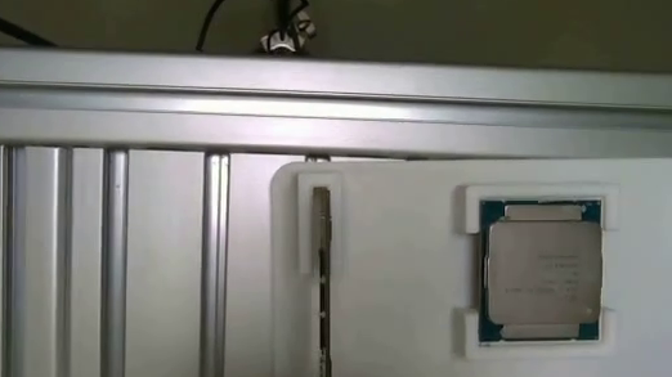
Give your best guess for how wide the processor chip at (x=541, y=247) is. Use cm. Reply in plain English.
The processor chip at (x=541, y=247) measures 4cm across.
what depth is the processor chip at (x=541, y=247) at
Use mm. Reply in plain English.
The z-distance from the camera to the processor chip at (x=541, y=247) is 182mm.
